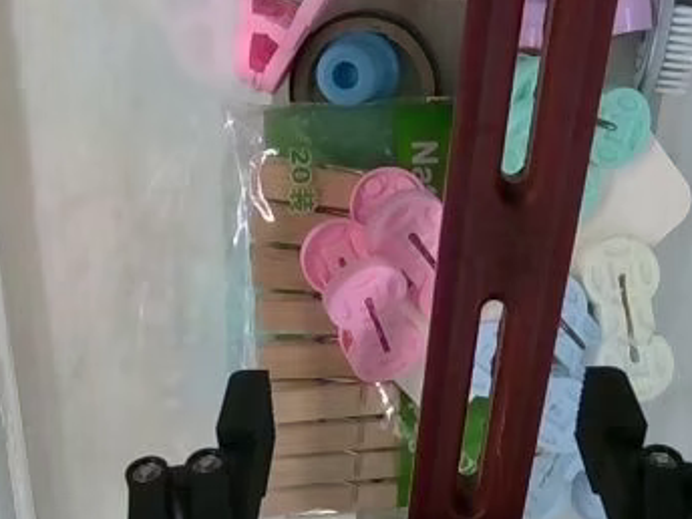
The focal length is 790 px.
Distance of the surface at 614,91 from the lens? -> About 0.238 m.
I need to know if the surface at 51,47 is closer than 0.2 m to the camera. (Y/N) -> N.
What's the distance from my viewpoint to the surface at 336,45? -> About 0.247 m.
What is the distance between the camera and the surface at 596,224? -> About 0.253 m.
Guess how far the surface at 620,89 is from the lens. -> About 0.239 m.
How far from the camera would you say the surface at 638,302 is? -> About 0.256 m.
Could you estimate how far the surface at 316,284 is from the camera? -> About 0.253 m.
